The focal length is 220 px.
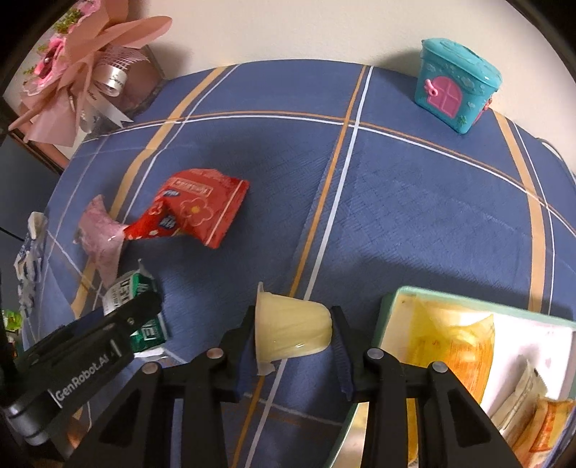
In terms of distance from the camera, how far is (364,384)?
2.50 inches

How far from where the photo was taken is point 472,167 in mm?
140

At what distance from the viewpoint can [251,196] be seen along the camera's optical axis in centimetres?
16.0

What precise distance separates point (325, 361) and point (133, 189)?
0.248 m

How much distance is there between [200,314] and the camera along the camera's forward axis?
14.2cm

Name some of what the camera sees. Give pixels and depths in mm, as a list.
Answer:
- yellow packet (457, 346): 75 mm
- tray (388, 305): 102 mm
- pale jelly cup (291, 331): 95 mm

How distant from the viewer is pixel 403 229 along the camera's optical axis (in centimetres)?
13.5

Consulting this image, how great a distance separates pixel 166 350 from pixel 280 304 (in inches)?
4.24

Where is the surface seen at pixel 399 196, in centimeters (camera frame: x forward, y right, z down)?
(14.1, 7.7, -4.1)

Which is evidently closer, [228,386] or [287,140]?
[228,386]

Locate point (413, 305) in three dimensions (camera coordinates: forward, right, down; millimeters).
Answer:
(95, 60, 25)

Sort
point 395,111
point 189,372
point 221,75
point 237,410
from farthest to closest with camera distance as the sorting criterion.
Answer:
point 221,75
point 395,111
point 237,410
point 189,372

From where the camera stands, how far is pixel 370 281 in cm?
13.0

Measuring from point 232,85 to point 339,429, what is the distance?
0.372 meters

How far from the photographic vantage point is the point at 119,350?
70mm

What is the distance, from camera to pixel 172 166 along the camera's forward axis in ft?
0.619

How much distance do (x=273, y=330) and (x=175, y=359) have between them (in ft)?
0.326

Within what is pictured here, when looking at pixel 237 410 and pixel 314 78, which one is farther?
pixel 314 78
